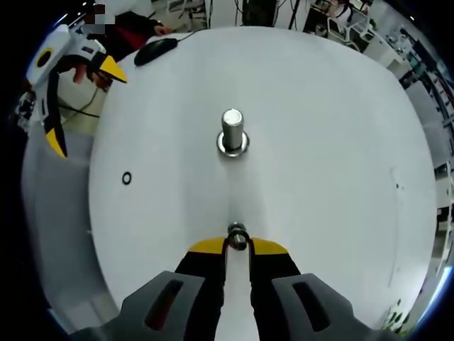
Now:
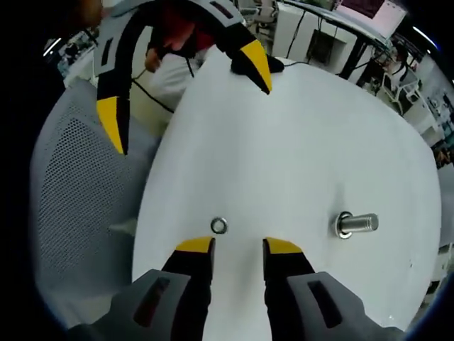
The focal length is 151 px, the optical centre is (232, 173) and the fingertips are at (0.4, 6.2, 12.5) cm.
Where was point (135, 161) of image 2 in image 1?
[76, 162]
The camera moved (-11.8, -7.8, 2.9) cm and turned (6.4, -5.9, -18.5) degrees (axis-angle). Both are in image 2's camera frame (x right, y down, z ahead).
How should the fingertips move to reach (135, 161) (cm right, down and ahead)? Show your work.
In image 1: (76, 162)
Lens distortion: too large to triangulate
Depth ≈ 17.7 cm
Right of the camera ≈ -13.3 cm
Down from the camera ≈ -1.7 cm
Offset = (right, down, depth) − fingertips = (-13.3, -1.7, 17.7) − (0.4, 6.2, 12.5) = (-13.7, -7.9, 5.2) cm
Would closing now pinch that exact spot? no
